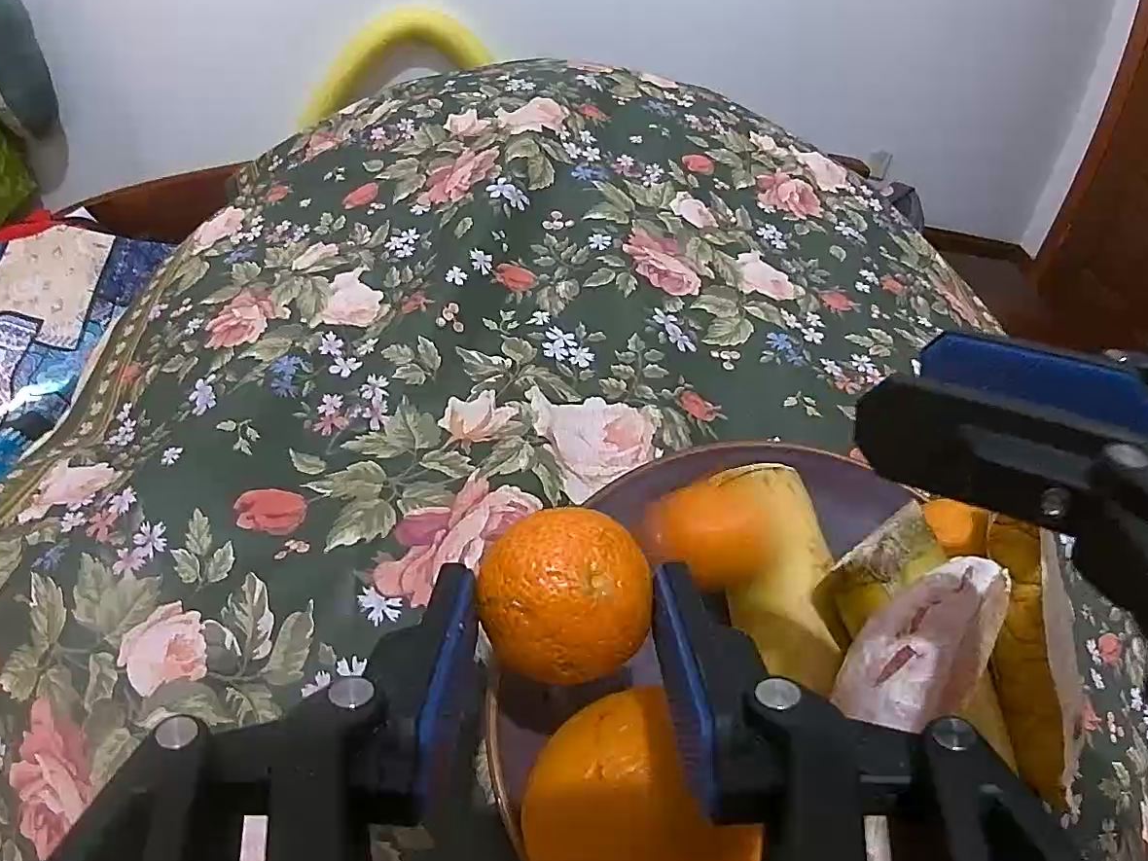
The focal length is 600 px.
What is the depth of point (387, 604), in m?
0.18
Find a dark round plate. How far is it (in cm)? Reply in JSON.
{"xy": [850, 501], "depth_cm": 20.3}
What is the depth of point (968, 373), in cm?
10.8
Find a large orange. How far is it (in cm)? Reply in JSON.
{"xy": [564, 590], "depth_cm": 10.7}
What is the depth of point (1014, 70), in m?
1.18
